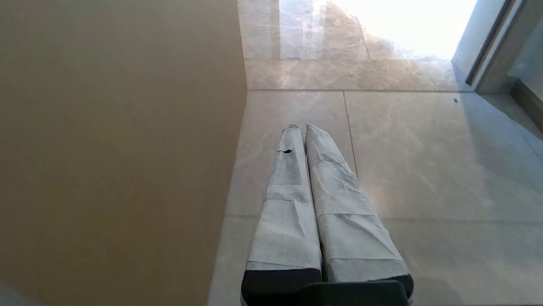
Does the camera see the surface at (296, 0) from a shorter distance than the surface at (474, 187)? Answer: no
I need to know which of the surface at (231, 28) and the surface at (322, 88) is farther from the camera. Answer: the surface at (322, 88)
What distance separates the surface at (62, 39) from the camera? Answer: about 26.4 cm
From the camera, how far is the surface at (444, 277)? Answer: about 75.0 cm
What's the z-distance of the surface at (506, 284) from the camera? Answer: about 73.3 cm
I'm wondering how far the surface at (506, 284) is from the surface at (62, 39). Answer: about 96.8 cm
